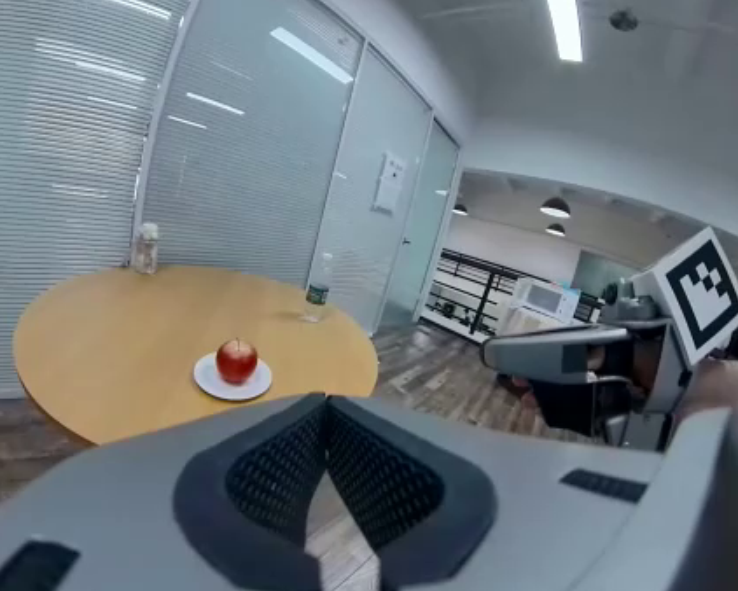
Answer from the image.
Need to know the nearer one: the surface at (543,341) or the surface at (469,102).
A) the surface at (543,341)
B) the surface at (469,102)
-> A
Estimate the camera's range to the surface at (285,249).
A) 0.77m
B) 0.20m
C) 1.50m
D) 0.39m
-> C
Which of the surface at (438,175) and the surface at (210,200) is at the greater distance from the camera?
A) the surface at (438,175)
B) the surface at (210,200)
-> A
